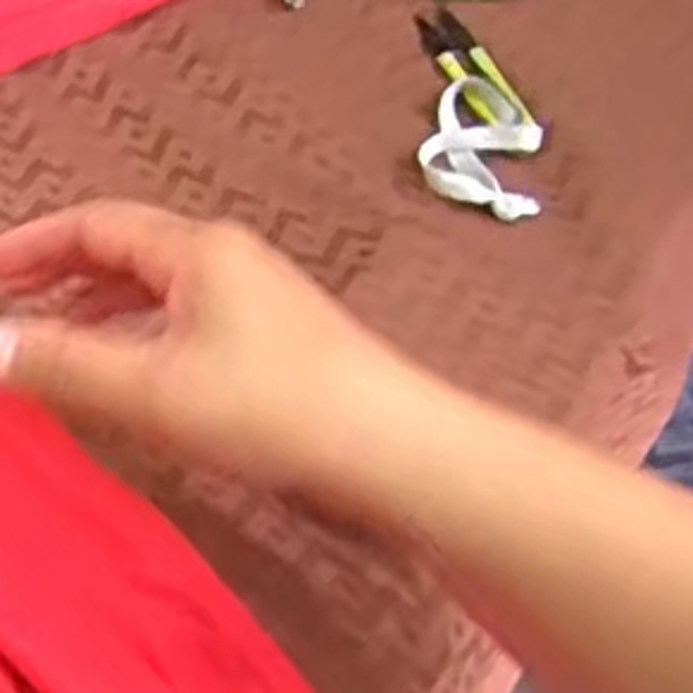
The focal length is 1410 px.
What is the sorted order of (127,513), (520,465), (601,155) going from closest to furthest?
(520,465) → (127,513) → (601,155)

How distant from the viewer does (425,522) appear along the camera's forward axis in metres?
0.362

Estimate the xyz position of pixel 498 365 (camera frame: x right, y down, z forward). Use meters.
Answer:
(0.055, 0.007, 0.521)

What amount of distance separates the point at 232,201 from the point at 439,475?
9.51 inches

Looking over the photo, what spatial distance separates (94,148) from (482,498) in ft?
0.983

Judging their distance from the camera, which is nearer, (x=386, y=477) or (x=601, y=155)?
(x=386, y=477)

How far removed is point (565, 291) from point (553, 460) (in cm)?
21.5

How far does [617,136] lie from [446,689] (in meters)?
0.266

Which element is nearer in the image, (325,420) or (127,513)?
(325,420)

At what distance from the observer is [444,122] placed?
0.620m

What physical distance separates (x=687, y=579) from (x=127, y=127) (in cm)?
33.9

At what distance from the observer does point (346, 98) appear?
24.61 inches

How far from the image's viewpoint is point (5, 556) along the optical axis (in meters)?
0.413

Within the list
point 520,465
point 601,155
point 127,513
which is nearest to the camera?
point 520,465

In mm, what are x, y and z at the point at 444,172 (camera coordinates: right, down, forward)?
(41, -74, 598)

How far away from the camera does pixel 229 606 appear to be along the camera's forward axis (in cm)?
42.6

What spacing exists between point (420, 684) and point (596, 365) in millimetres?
146

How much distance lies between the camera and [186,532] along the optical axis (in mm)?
441

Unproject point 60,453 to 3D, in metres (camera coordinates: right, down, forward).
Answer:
(-0.088, 0.033, 0.433)

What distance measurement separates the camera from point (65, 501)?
0.426 metres

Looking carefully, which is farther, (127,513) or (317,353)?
(127,513)

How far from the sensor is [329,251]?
1.828ft

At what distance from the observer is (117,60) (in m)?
0.625
